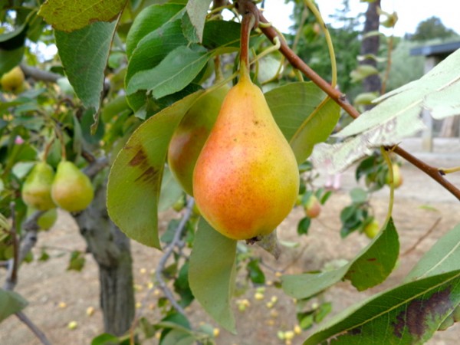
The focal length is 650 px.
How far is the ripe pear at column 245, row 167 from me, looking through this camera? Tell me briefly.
It's roughly 34.0 centimeters from the lens.

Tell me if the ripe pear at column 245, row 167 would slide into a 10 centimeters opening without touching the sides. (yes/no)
Yes

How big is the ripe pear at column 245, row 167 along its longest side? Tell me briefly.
Probably 8.8 centimeters.

